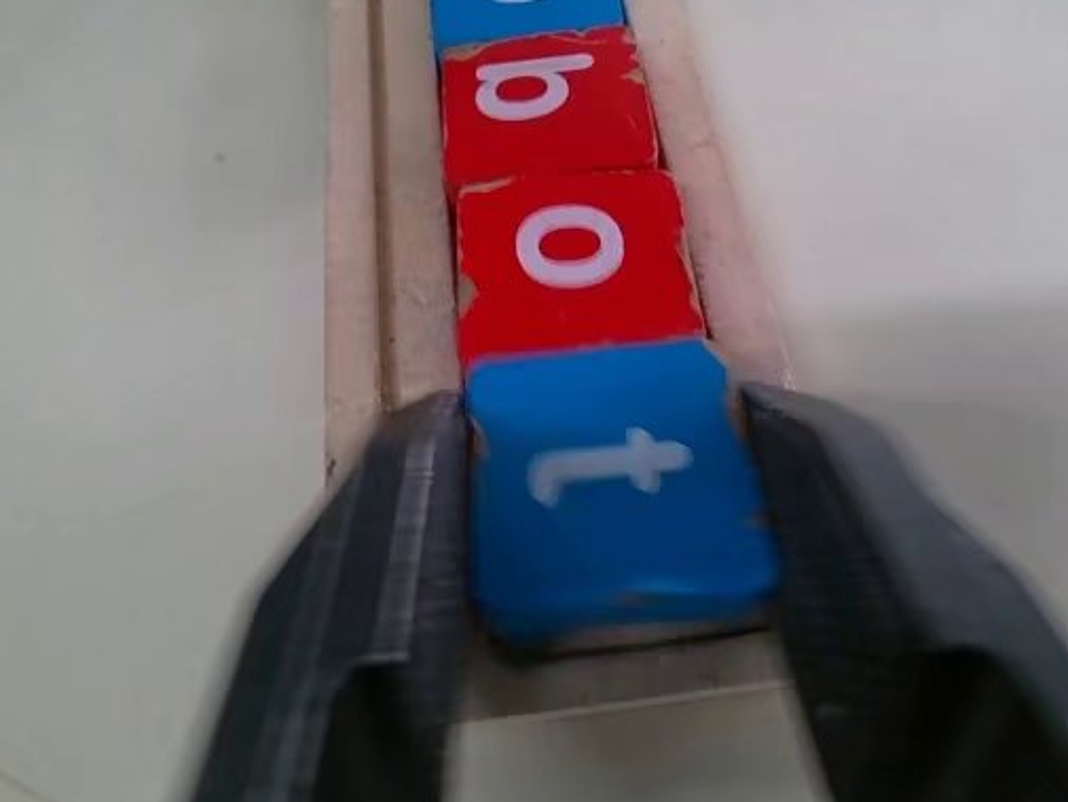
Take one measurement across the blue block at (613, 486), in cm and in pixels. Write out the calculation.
Physical size: about 3.0 cm
Endpoints: (598, 350), (630, 624)
Size in the image = sqrt((630 - 598)^2 + (624 - 350)^2) = 276 px
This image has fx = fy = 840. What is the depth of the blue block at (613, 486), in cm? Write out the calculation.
Distance = focal length * physical size / size in the image = 840 * 3.0 / 276 = 9.1 cm
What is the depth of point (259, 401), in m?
0.12
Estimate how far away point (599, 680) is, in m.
0.09
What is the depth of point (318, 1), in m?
0.16
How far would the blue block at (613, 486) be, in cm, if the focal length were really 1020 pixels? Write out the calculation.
Distance = focal length * physical size / size in the image = 1020 * 3.0 / 276 = 11.1 cm
